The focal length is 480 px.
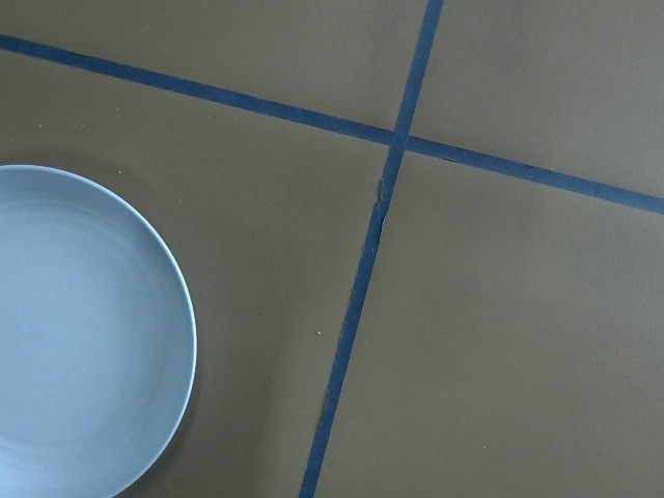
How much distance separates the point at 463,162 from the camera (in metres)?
0.33

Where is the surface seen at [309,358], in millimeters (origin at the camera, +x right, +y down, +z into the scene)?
(-16, 77, 332)

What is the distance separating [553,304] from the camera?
1.077ft

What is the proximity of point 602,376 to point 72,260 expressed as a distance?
372mm

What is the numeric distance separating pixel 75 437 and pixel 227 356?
4.64 inches

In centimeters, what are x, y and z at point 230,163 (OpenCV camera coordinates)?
(-7.1, -5.8, 33.0)

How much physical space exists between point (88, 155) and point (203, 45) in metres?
0.11

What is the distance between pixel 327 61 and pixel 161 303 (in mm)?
200

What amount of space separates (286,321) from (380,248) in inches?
3.21

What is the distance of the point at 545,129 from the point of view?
1.070 ft

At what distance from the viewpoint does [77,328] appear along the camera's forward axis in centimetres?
33.0

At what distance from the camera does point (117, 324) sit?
32.9cm

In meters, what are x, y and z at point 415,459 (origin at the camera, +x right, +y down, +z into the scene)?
(0.057, 0.146, 0.332)

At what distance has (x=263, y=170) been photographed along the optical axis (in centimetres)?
33.0

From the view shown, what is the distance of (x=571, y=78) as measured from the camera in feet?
1.07

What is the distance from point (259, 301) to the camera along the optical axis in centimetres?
33.2

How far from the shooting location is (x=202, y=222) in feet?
1.09

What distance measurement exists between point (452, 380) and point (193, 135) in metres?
0.25
